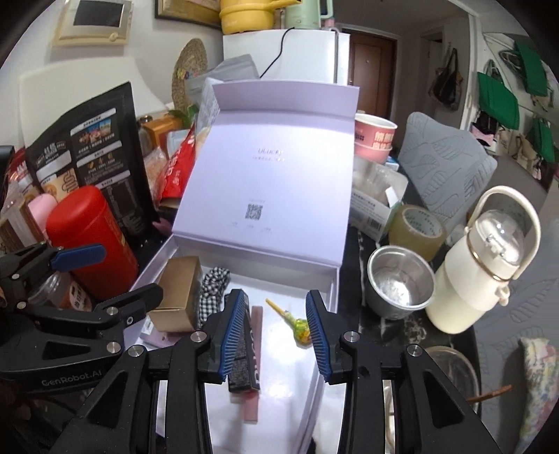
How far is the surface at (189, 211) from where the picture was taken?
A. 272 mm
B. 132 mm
A.
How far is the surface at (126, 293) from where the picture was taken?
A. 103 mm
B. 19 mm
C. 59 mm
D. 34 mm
A.
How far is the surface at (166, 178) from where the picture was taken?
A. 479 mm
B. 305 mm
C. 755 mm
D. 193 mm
B.
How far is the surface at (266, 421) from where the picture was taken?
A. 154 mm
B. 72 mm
A.
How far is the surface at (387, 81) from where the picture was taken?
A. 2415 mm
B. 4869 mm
A.
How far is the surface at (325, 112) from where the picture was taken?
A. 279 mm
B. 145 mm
A.
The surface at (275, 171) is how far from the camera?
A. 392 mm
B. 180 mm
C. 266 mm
C.
